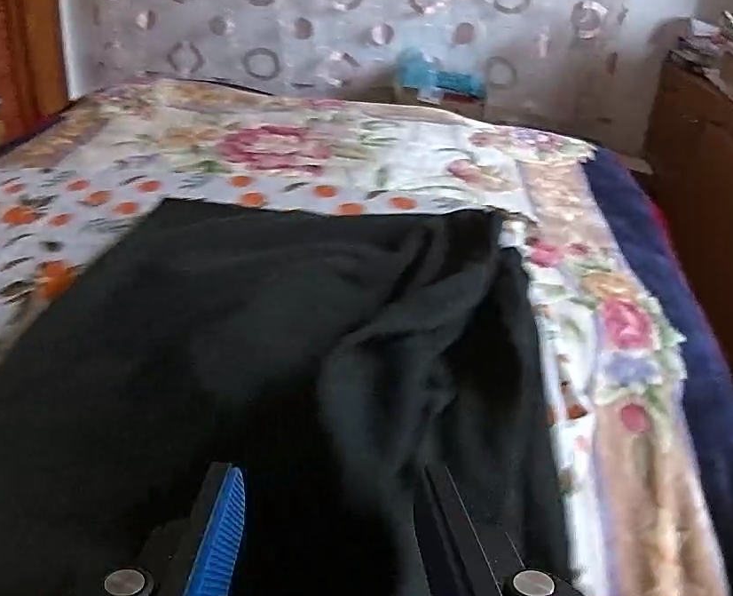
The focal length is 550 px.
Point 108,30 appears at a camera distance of 2.02 m.
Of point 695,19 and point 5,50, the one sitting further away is point 695,19.
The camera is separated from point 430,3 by 1.90 m.
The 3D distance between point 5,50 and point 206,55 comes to 1.09 m.
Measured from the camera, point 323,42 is 2.03 m away.
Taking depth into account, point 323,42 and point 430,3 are 0.44 m apart.
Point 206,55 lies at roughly 2.08 m from the camera.
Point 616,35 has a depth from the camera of 1.84 m.
